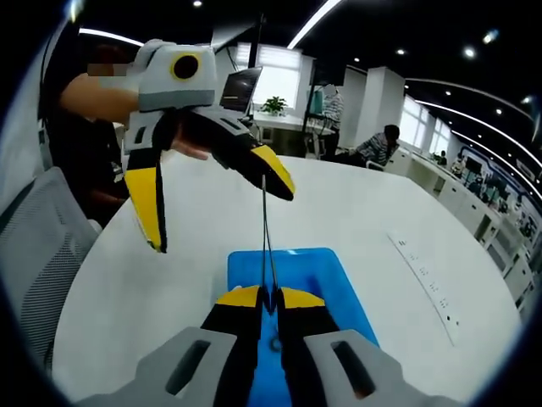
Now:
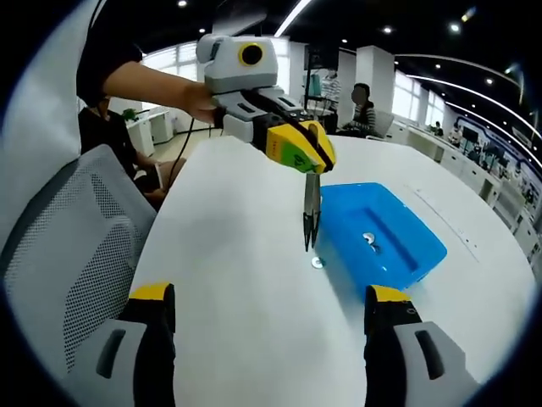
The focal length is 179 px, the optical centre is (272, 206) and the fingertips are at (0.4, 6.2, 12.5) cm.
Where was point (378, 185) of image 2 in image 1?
[330, 251]
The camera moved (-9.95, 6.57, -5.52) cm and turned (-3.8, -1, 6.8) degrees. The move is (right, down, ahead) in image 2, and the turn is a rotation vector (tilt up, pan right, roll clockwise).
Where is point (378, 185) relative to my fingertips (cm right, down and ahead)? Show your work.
Same point in image 1: (330, 251)
Lens distortion: too large to triangulate
Depth ≈ 25.7 cm
Right of the camera ≈ 17.6 cm
Down from the camera ≈ -3.6 cm
Offset = (right, down, depth) - fingertips = (17.6, -3.6, 25.7) - (0.4, 6.2, 12.5) = (17.2, -9.8, 13.2) cm
Between the fingers? no
